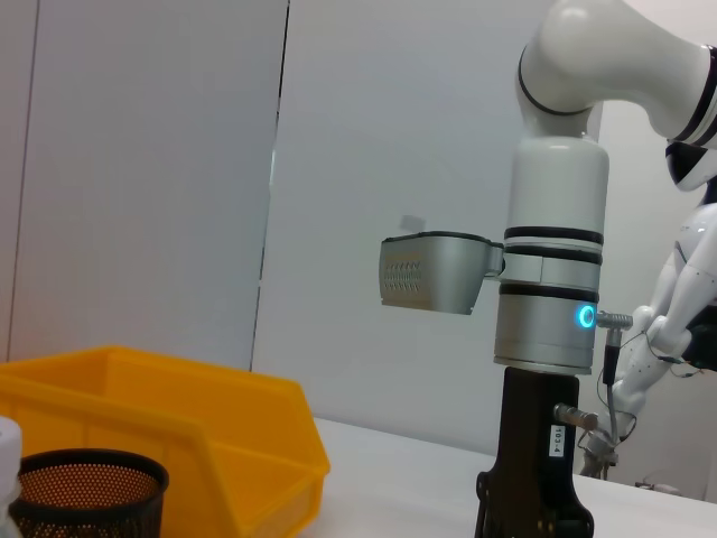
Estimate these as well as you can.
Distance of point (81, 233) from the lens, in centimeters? Maybe 59.5 centimeters.
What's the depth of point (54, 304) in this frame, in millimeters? Close to 577 millimeters.
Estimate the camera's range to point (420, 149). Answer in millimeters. Roughly 846 millimeters from the viewpoint.
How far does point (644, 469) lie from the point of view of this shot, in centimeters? I'd say 226.7 centimeters.
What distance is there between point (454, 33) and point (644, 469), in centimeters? Somewhere around 191.0 centimeters.
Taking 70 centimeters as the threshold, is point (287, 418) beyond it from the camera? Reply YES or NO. NO
